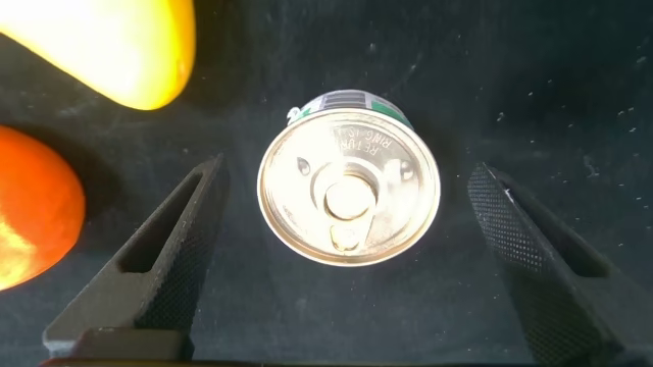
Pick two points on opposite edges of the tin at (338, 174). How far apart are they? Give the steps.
Physical size ≈ 6.3 cm
Edge pixels: (276, 138), (429, 227)
Size in pixels = √((429 - 276)² + (227 - 138)²) = 177 px
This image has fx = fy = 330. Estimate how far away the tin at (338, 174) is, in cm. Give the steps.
Depth = focal length × physical size / size in pixels = 330 × 6.3 / 177 = 11.7 cm
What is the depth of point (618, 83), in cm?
12.3
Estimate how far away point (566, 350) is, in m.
0.074
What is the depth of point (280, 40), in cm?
12.6
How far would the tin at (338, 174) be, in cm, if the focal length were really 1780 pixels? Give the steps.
Depth = focal length × physical size / size in pixels = 1780 × 6.3 / 177 = 63.4 cm
